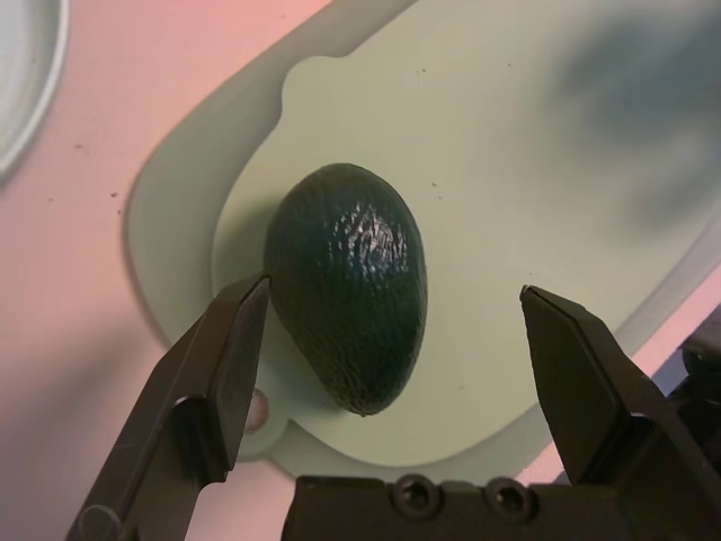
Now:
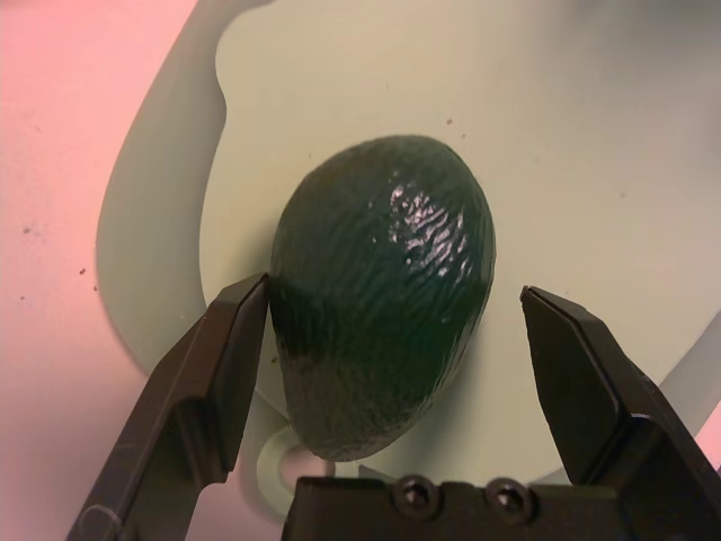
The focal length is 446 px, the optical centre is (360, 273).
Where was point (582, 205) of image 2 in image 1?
[508, 275]
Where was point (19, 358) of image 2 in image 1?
[25, 249]
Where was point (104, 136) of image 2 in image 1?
[175, 99]
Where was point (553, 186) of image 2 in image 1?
[492, 256]
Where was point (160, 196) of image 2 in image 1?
[203, 161]
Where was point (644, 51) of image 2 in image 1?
[573, 188]
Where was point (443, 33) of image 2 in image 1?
[451, 125]
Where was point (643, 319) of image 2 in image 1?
[525, 368]
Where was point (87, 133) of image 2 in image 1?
[162, 91]
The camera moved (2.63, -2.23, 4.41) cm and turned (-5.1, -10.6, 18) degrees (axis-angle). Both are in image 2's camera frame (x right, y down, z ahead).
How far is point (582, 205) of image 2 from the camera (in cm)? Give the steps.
Match in image 1: (508, 275)
Lens distortion: small
Without the rotation = (508, 275) rotated by (5.1, 10.6, -18) degrees = (593, 170)
Disparity in y = 170 − 205 = -35 px
Pixels from centre = 170 − 273 = -103 px
Depth = (focal length × move down − pixels from centre × move ahead) ÷ disparity = (446 × (-2.23) − (-103) × 4.41) ÷ (-35) = (-994.58 − (-454.23)) ÷ (-35) = -540.35 ÷ (-35) = 15.4 cm
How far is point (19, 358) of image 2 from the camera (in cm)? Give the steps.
Match in image 1: (25, 249)
Lens distortion: small
Without the rotation = (25, 249) rotated by (5.1, 10.6, -18) degrees = (141, 296)
Disparity in x = 141 − 19 = 122 px
Pixels from centre = 141 − 360 = -219 px
Depth = (focal length × move right − pixels from centre × move ahead) ÷ disparity = (446 × 2.63 − (-219) × 4.41) ÷ 122 = (1172.98 − (-965.79)) ÷ 122 = 2138.77 ÷ 122 = 17.5 cm
